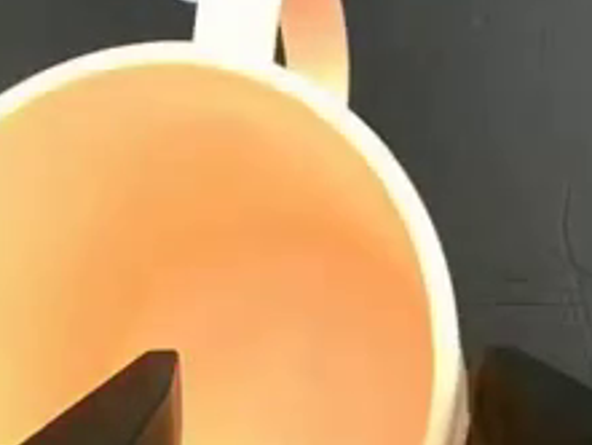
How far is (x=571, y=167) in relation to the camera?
0.193m

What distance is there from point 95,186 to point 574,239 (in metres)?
0.103

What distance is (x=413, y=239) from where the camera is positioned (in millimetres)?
105

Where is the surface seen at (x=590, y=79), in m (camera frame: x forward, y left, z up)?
(0.197, -0.065, 0.032)

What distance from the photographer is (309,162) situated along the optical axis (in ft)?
0.435

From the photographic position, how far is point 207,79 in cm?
12.2

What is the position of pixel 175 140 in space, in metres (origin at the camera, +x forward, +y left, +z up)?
(0.137, 0.019, 0.013)

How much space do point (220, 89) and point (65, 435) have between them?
6.0 cm

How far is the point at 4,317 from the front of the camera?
14.1cm

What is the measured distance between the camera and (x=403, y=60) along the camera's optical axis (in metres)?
0.210

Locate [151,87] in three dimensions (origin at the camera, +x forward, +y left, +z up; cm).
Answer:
(12.6, 2.1, 2.0)

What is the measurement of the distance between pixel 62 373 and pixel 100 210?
1.24 inches

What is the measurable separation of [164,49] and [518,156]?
10.1 centimetres

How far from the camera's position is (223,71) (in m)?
0.119

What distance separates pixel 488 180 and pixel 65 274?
3.80 inches

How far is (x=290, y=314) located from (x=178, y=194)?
37 mm

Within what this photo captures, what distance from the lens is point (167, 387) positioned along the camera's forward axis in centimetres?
9.2

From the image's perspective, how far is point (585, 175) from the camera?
0.192 meters
